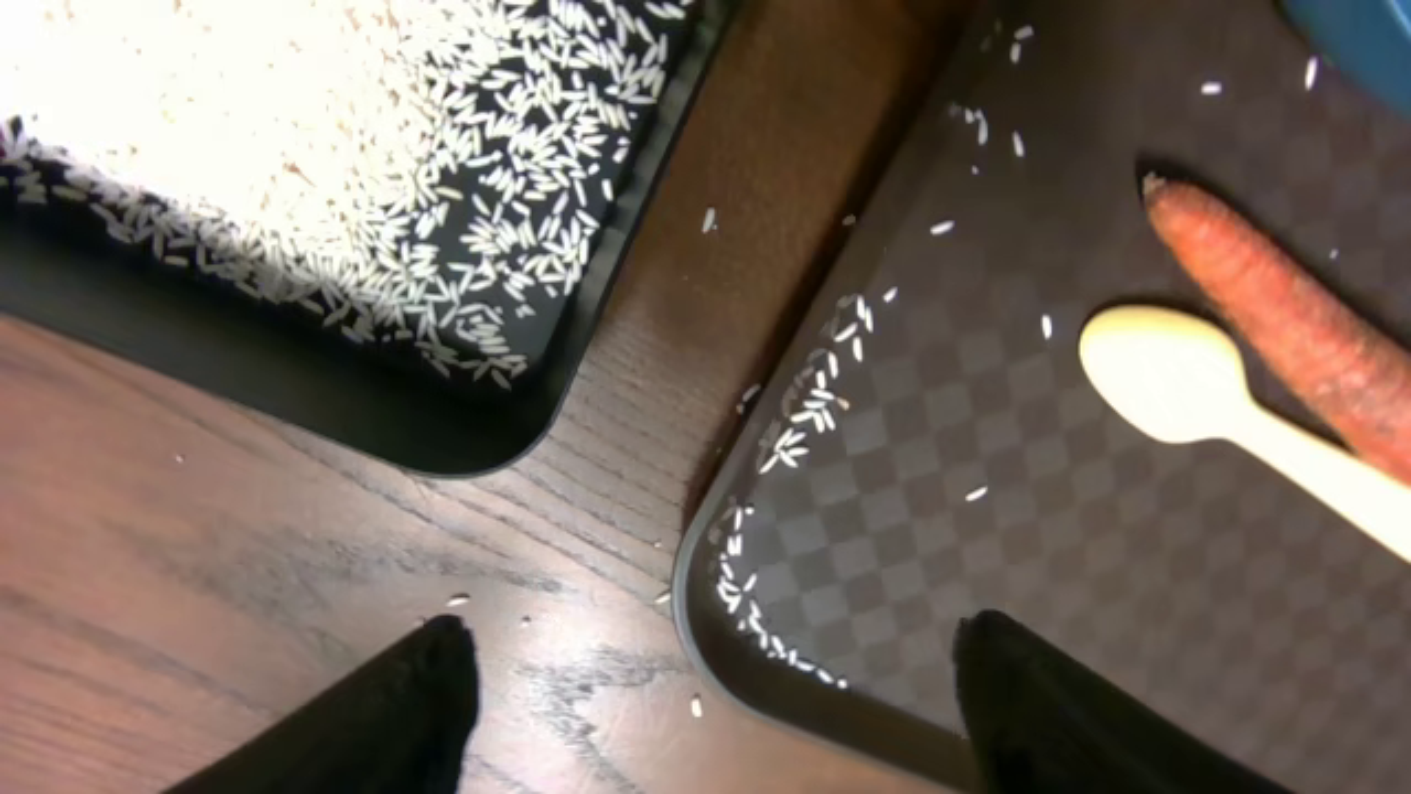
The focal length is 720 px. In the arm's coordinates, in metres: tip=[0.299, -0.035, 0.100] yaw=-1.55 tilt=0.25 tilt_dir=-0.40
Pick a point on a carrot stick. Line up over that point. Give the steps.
Carrot stick: at (1334, 360)
Going straight down, the gripper lands at: (669, 432)
Error right in the image ≈ 0.172 m
Error up in the image ≈ 0.023 m
Image right, in the arm's axes = (cos(yaw), sin(yaw)) = (cos(-1.55), sin(-1.55)) = (0.021, -1.000)
Image up, in the arm's axes = (-sin(yaw), cos(yaw)) = (1.000, 0.021)
Move = error right * image right + error up * image up = 0.172 * (0.021, -1.000) + 0.023 * (1.000, 0.021) = (0.027, -0.172) m
Target = tip + move = (0.299, -0.035) + (0.027, -0.172) = (0.326, -0.207) m
Distance to move = sqrt(0.027^2 + (-0.172)^2) = 0.174 m
Lined up before moving (within 0.02 m)? 0.174 >= 0.02, so no
